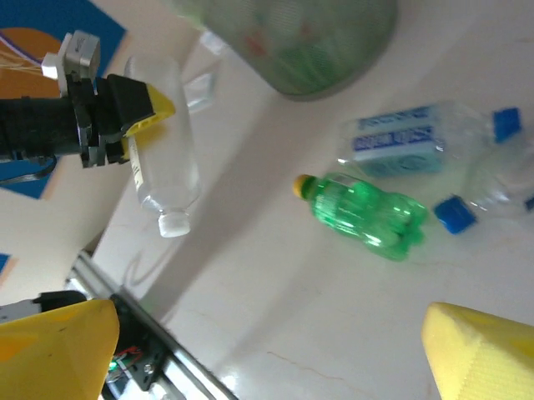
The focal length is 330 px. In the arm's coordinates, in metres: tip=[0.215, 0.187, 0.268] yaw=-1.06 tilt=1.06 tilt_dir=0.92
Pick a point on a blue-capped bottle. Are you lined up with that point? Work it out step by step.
Blue-capped bottle: at (427, 137)
Spot straight below the gripper: (440, 346)
Offset right in the image ≈ 0.035 m (as if seen from straight overhead; perspective puts the point's pixel left of the landing spot)
Offset up in the image ≈ 0.173 m
Image right, in the arm's axes = (cos(yaw), sin(yaw)) = (cos(-1.06), sin(-1.06)) = (0.489, -0.872)
Image up, in the arm's axes = (-sin(yaw), cos(yaw)) = (0.872, 0.489)
Move = offset right × image right + offset up × image up = 0.035 × (0.489, -0.872) + 0.173 × (0.872, 0.489) = (0.168, 0.054) m
New position = tip + move = (0.215, 0.187) + (0.168, 0.054) = (0.383, 0.241) m
Distance to move = √(0.168² + 0.054²) = 0.176 m
Lined up (within 0.02 m)? 0.176 ≥ 0.02, so no
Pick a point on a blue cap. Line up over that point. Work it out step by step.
Blue cap: at (451, 212)
Spot straight below the gripper: (440, 346)
Offset right in the image ≈ 0.037 m
Offset up in the image ≈ 0.103 m
Image right, in the arm's axes = (cos(yaw), sin(yaw)) = (cos(-1.06), sin(-1.06)) = (0.489, -0.872)
Image up, in the arm's axes = (-sin(yaw), cos(yaw)) = (0.872, 0.489)
Move = offset right × image right + offset up × image up = 0.037 × (0.489, -0.872) + 0.103 × (0.872, 0.489) = (0.108, 0.018) m
New position = tip + move = (0.215, 0.187) + (0.108, 0.018) = (0.323, 0.205) m
Distance to move = √(0.108² + 0.018²) = 0.109 m
Lined up already (within 0.02 m)? 0.109 ≥ 0.02, so no
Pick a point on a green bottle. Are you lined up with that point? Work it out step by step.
Green bottle: at (385, 220)
Spot straight below the gripper: (440, 346)
Offset right in the image ≈ -0.015 m
Offset up in the image ≈ 0.102 m
Image right, in the arm's axes = (cos(yaw), sin(yaw)) = (cos(-1.06), sin(-1.06)) = (0.489, -0.872)
Image up, in the arm's axes = (-sin(yaw), cos(yaw)) = (0.872, 0.489)
Move = offset right × image right + offset up × image up = -0.015 × (0.489, -0.872) + 0.102 × (0.872, 0.489) = (0.082, 0.063) m
New position = tip + move = (0.215, 0.187) + (0.082, 0.063) = (0.297, 0.250) m
Distance to move = √(0.082² + 0.063²) = 0.103 m
Lined up (within 0.02 m)? 0.103 ≥ 0.02, so no
